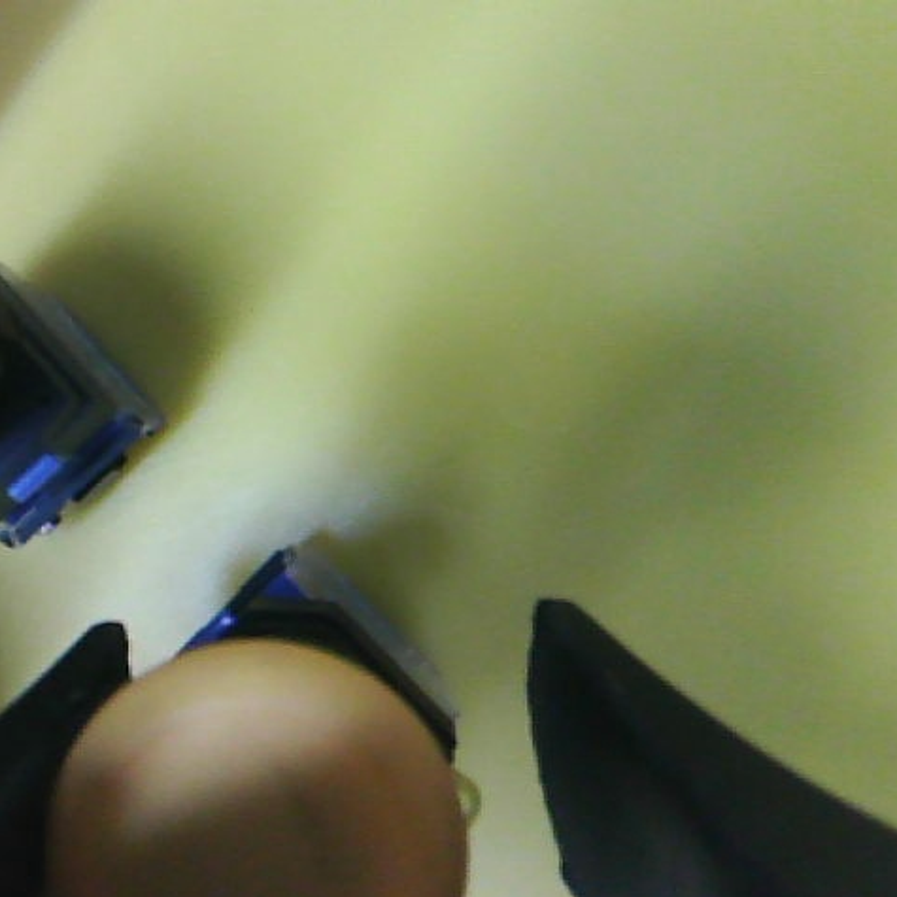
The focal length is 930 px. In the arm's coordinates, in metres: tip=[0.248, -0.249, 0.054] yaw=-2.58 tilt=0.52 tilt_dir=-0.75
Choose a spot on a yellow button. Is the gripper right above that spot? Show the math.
Yellow button: at (263, 775)
Going straight down, the gripper lands at: (346, 686)
Offset right in the image: about -0.001 m
Offset up in the image: about -0.002 m
Image right, in the arm's axes = (cos(yaw), sin(yaw)) = (cos(-2.58), sin(-2.58)) = (-0.846, -0.533)
Image up, in the arm's axes = (-sin(yaw), cos(yaw)) = (0.533, -0.846)
Move = offset right * image right + offset up * image up = -0.001 * (-0.846, -0.533) + (-0.002) * (0.533, -0.846) = (0.000, 0.002) m
Goal = tip + move = (0.248, -0.249) + (0.000, 0.002) = (0.248, -0.247) m
Distance to move = sqrt(0.000^2 + 0.002^2) = 0.002 m
Lined up (within 0.02 m)? 0.002 < 0.02, so yes
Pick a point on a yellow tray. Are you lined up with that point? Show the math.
Yellow tray: at (631, 284)
Going straight down, the gripper lands at: (346, 686)
Offset right in the image: about 0.044 m
Offset up in the image: about 0.061 m
Image right, in the arm's axes = (cos(yaw), sin(yaw)) = (cos(-2.58), sin(-2.58)) = (-0.846, -0.533)
Image up, in the arm's axes = (-sin(yaw), cos(yaw)) = (0.533, -0.846)
Move = offset right * image right + offset up * image up = 0.044 * (-0.846, -0.533) + 0.061 * (0.533, -0.846) = (-0.005, -0.075) m
Goal = tip + move = (0.248, -0.249) + (-0.005, -0.075) = (0.243, -0.324) m
Distance to move = sqrt((-0.005)^2 + (-0.075)^2) = 0.075 m
Lined up (within 0.02 m)? 0.075 >= 0.02, so no
